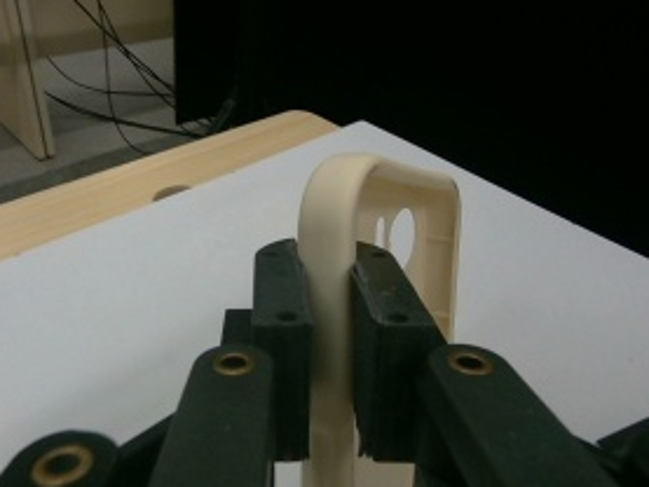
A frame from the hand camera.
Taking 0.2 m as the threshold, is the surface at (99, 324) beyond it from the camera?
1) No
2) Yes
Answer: 2)
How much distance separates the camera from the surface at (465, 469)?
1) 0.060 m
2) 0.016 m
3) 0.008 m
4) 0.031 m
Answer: 1)
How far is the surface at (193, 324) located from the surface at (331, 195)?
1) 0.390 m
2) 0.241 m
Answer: 2)
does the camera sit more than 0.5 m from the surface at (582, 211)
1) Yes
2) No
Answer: 1)
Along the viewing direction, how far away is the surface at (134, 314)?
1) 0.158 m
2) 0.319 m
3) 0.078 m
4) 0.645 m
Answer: 2)
